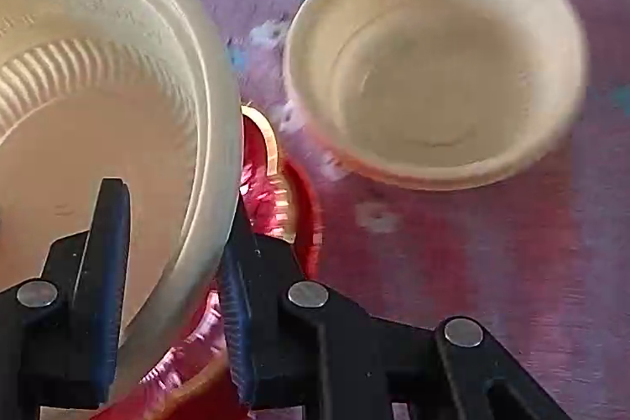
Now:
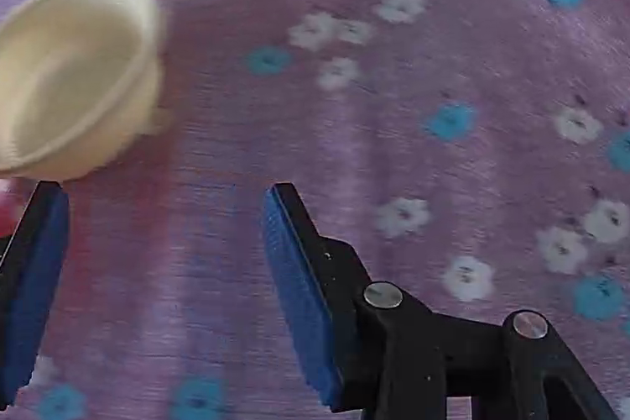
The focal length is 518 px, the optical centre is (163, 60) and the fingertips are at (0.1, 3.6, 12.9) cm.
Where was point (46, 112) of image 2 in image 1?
[378, 84]
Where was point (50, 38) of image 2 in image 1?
out of view
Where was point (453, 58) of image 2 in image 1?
out of view
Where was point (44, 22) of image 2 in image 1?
out of view
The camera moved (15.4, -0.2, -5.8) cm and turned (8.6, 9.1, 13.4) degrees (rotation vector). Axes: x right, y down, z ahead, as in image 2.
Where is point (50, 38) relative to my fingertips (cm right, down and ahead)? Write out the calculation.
In image 1: out of view, so can't triangulate
Depth ≈ 34.3 cm
Right of the camera = (x − centre x) × depth / focal length = (50 − 163) × 34.3 / 518 = -7.5 cm
Down from the camera = (y − centre y) × depth / focal length = (38 − 60) × 34.3 / 518 = -1.5 cm
From the fingertips = (right, down, depth) − fingertips = (-7.5, -1.5, 34.3) − (0.1, 3.6, 12.9) = (-7.6, -5.1, 21.4) cm
Would the fingertips close on that exact spot? no
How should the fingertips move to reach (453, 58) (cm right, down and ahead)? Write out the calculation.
In image 1: out of view, so can't triangulate
Depth ≈ 21.6 cm
Right of the camera ≈ 13.6 cm
Down from the camera ≈ -0.1 cm
From the fingertips = (right, down, depth) − fingertips = (13.6, -0.1, 21.6) − (0.1, 3.6, 12.9) = (13.5, -3.7, 8.7) cm
Would the fingertips close on that exact spot? no
